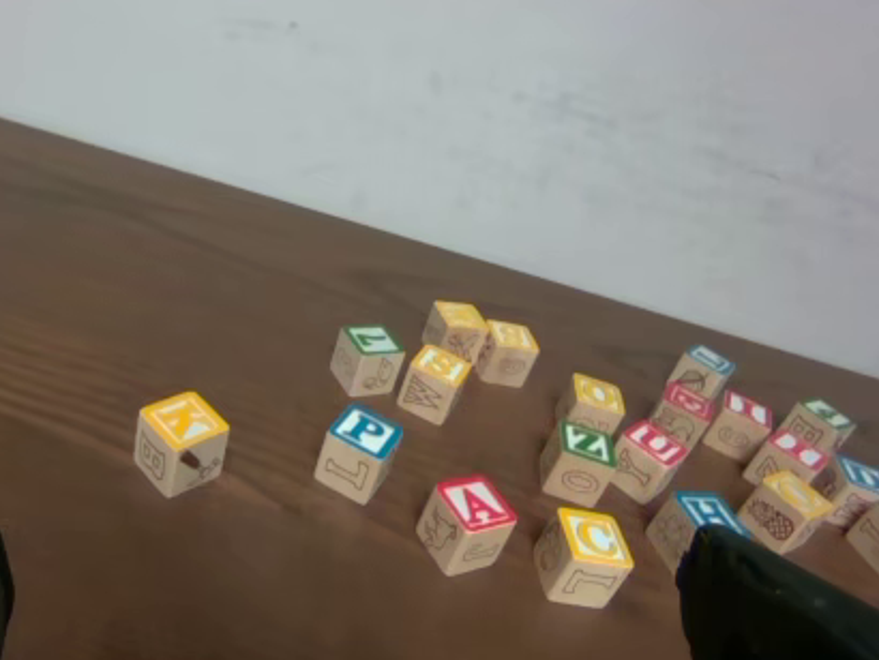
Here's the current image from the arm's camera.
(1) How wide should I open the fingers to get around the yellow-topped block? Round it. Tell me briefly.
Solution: Around 4 centimetres across.
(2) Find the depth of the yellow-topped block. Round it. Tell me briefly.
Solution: Its depth is about 30 centimetres.
